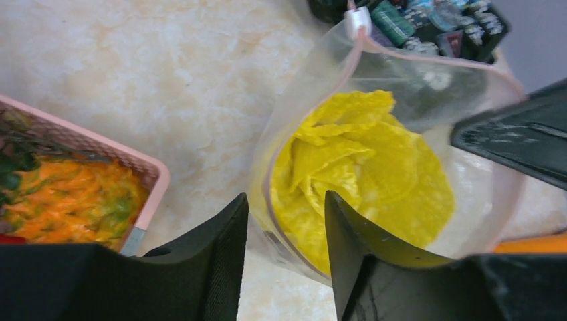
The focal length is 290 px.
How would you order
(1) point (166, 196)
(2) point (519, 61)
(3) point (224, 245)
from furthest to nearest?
1. (2) point (519, 61)
2. (1) point (166, 196)
3. (3) point (224, 245)

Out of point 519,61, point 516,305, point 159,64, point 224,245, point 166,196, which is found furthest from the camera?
point 519,61

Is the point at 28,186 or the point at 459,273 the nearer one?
the point at 459,273

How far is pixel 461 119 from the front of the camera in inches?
6.61

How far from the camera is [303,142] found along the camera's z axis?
0.605 feet

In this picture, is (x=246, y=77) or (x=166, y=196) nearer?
(x=166, y=196)

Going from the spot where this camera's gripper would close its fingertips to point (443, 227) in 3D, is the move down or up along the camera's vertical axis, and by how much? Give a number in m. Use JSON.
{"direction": "down", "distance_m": 0.022}

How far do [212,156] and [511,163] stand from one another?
31.8 cm

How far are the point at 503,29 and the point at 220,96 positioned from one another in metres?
0.552

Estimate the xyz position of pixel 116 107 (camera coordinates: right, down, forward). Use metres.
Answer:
(-0.216, -0.067, 0.360)

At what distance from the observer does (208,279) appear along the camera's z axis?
75 millimetres

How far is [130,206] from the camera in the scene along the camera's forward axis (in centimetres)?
26.7

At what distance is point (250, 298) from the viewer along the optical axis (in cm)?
35.7

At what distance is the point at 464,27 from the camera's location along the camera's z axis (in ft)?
1.677

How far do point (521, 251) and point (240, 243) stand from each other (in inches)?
21.69

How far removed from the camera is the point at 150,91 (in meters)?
0.378

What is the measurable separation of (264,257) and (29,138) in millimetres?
275

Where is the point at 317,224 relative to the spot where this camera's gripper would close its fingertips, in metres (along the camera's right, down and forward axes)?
(0.019, 0.022, 0.038)

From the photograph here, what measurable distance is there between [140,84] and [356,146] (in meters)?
0.316

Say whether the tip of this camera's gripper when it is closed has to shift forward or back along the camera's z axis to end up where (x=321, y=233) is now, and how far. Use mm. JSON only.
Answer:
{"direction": "forward", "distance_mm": 37}

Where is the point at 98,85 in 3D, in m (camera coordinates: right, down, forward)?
(-0.239, -0.094, 0.360)

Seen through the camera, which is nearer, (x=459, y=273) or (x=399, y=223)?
(x=459, y=273)

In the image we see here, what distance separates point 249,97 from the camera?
41.7cm

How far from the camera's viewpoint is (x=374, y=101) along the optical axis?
7.17 inches

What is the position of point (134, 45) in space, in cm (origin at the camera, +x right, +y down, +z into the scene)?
(-20.7, -15.4, 38.4)

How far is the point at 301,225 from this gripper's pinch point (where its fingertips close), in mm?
43

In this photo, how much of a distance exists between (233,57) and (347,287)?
395mm
